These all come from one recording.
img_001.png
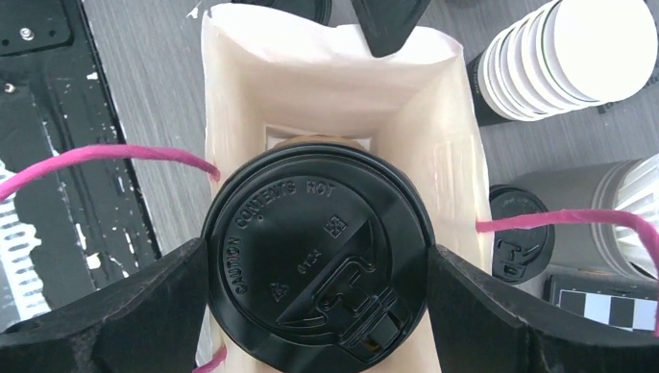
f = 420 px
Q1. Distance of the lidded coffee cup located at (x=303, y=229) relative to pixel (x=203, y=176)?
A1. 30.4 centimeters

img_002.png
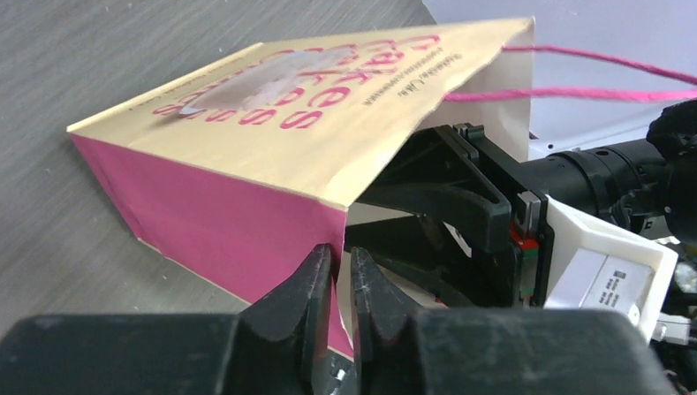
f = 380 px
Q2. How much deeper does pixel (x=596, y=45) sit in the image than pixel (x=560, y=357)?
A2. 58.2 centimeters

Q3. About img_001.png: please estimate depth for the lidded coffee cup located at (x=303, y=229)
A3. 14.1 centimeters

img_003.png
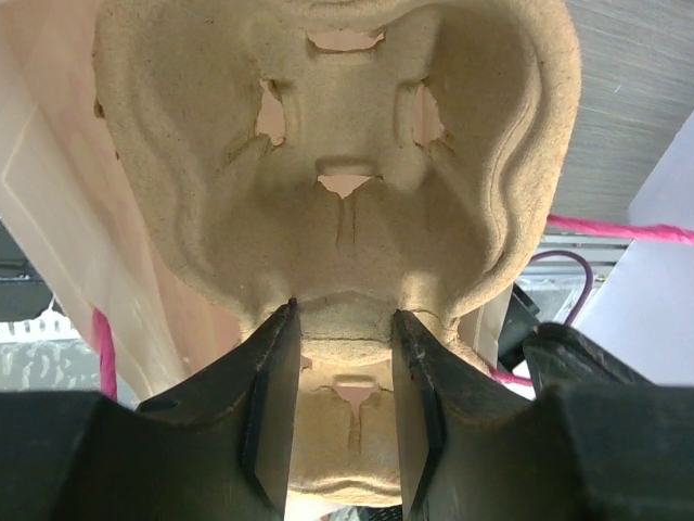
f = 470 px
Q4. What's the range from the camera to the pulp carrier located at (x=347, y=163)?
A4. 15.4 centimeters

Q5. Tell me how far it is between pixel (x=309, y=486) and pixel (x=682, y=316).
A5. 62.5 centimeters

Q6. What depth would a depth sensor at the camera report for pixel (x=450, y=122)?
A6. 12.9 centimeters

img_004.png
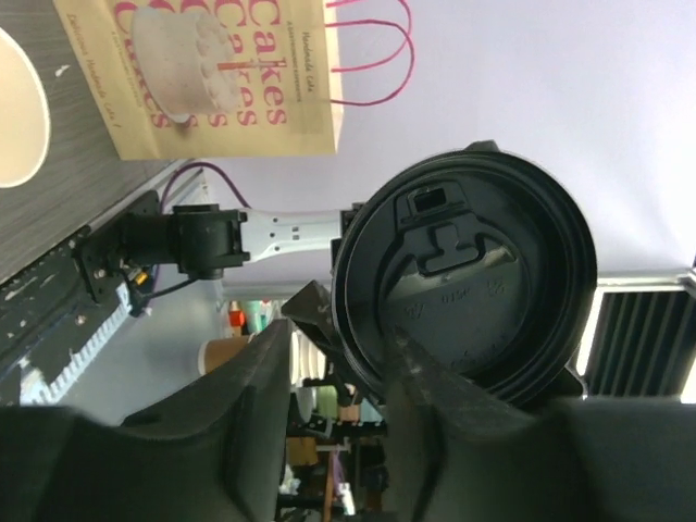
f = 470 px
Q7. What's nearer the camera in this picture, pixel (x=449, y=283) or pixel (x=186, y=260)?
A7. pixel (x=449, y=283)

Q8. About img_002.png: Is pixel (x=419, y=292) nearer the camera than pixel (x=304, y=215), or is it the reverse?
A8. pixel (x=304, y=215)

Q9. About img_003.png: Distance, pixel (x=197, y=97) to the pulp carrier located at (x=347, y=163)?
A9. 5.3 centimeters

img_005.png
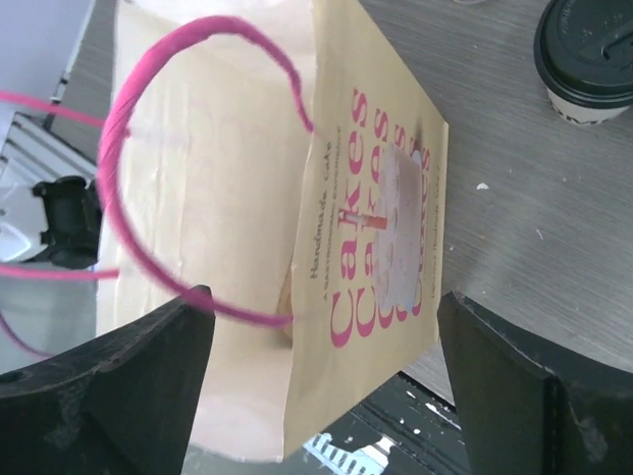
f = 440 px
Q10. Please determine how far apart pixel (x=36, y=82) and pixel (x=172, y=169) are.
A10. 59.4 centimeters

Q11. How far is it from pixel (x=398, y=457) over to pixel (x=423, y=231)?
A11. 23.4 centimeters

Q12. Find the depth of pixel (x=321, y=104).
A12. 18.5 centimeters

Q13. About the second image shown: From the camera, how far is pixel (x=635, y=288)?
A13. 11.7 centimeters

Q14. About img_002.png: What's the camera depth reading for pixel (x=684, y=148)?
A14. 17.8 centimeters

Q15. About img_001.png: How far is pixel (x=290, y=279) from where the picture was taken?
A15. 14.1 centimeters

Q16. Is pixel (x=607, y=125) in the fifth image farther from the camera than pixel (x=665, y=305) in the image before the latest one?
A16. no

